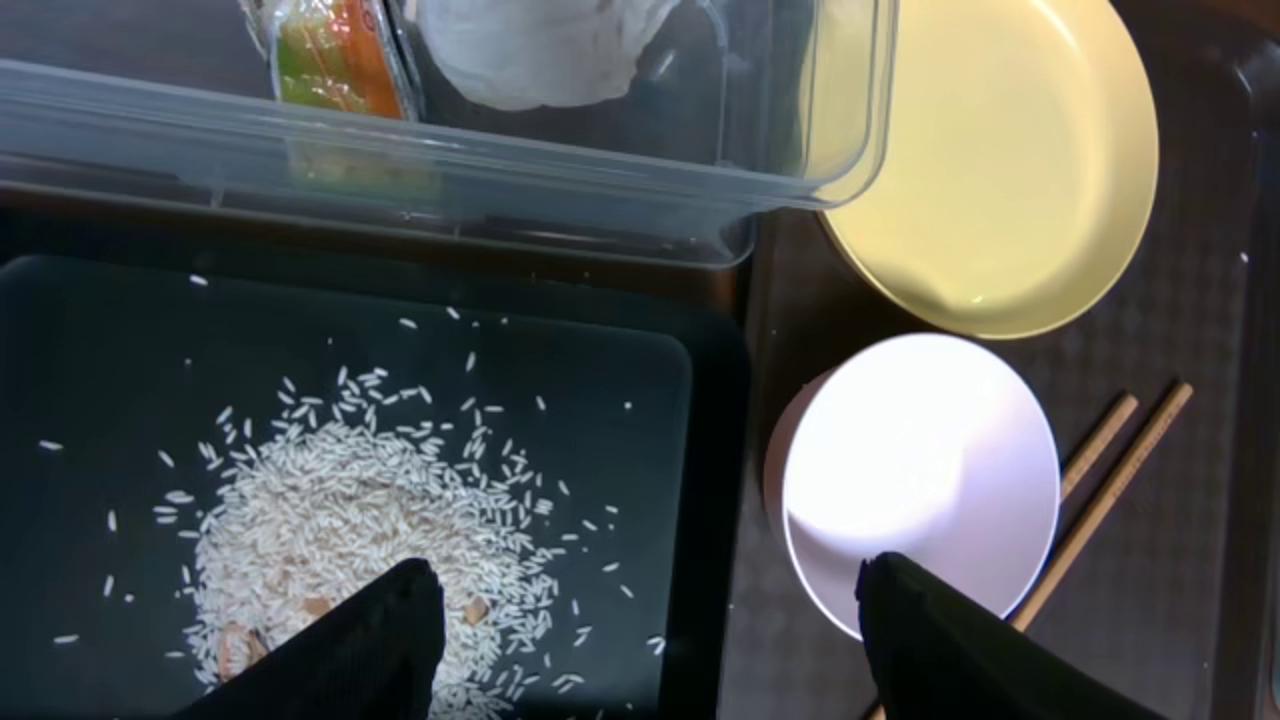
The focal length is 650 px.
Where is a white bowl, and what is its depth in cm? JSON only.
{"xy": [923, 457], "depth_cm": 28.8}
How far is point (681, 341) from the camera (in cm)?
26.8
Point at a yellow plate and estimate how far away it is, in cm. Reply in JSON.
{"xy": [993, 227], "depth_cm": 30.5}
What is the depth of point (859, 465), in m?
0.283
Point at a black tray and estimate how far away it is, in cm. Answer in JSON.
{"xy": [295, 311], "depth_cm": 23.5}
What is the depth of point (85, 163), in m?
0.217
